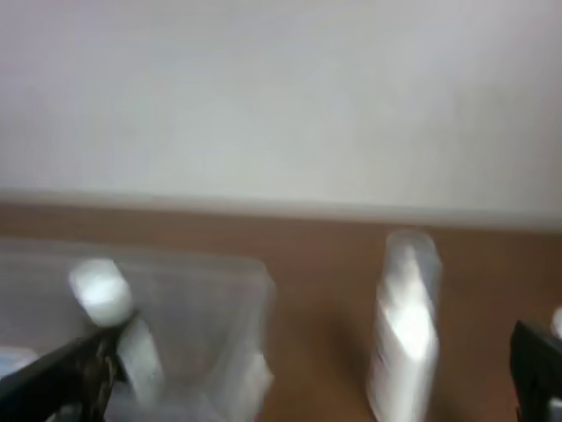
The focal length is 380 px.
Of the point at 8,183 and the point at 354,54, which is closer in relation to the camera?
the point at 354,54

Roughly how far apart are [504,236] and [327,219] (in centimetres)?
27.4

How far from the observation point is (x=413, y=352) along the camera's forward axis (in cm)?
23.2

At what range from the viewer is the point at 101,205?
70.6cm

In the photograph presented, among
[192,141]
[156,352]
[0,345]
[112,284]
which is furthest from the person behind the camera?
[192,141]

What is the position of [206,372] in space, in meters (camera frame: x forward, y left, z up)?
(0.340, 0.066, -0.143)

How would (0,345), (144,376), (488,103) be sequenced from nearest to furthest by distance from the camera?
(144,376)
(0,345)
(488,103)

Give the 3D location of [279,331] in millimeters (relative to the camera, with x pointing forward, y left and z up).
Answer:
(386, 1, -122)

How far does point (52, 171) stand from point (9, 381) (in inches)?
29.67

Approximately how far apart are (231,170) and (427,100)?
1.080ft

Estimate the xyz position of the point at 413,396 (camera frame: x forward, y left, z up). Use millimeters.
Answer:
(246, -88, -123)

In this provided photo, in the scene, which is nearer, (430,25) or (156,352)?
(156,352)

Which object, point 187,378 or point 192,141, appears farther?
point 192,141

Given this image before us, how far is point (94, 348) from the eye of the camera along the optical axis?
0.276 feet

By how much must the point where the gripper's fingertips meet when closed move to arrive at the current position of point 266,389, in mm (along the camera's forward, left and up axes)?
(225, 16, -116)

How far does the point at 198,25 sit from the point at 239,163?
21.6cm

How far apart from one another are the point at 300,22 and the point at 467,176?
341mm

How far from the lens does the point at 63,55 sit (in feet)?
2.030

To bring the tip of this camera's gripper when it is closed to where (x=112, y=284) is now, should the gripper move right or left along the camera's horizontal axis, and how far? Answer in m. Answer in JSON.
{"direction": "left", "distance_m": 0.118}

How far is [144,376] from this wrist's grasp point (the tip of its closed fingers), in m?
0.248

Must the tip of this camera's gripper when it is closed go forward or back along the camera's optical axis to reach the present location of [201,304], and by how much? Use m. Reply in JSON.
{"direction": "forward", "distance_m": 0.226}

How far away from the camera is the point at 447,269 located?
48.7 cm

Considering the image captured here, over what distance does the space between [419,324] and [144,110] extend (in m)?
0.556

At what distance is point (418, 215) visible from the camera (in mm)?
618

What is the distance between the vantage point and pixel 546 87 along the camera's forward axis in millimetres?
508

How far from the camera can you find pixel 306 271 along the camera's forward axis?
0.490 metres

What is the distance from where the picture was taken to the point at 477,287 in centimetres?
44.7
